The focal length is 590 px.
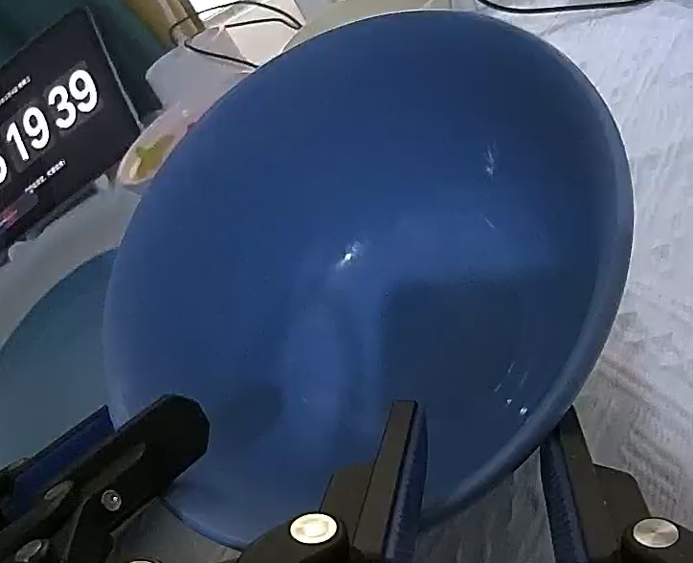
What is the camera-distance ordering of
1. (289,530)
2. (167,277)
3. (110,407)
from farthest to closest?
1. (167,277)
2. (110,407)
3. (289,530)

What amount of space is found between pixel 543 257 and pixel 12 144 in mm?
595

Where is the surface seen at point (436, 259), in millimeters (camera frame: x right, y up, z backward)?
(31, 7, -200)

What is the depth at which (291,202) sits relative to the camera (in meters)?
0.216

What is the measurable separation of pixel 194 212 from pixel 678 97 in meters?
0.233

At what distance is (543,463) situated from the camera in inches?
4.06

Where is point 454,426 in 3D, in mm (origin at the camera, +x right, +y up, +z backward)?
(30, -42, -164)

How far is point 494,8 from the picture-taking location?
16.48 inches

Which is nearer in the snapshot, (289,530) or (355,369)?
(289,530)

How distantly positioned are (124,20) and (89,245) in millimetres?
231

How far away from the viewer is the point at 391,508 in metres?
0.086

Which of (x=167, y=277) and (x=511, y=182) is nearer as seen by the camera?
(x=511, y=182)

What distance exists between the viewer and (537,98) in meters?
0.149

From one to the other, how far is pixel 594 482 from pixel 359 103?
15.1cm

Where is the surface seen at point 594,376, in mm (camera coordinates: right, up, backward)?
(83, -33, -185)

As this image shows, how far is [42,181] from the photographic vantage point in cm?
56.3

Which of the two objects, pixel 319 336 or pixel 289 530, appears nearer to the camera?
pixel 289 530

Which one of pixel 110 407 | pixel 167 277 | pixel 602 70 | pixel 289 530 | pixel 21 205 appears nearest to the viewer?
pixel 289 530

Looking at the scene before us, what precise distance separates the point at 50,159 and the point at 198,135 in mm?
446

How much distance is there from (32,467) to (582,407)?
0.576 feet

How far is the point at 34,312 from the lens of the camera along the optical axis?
363 mm

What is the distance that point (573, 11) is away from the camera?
0.363 metres

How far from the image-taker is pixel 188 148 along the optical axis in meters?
0.207
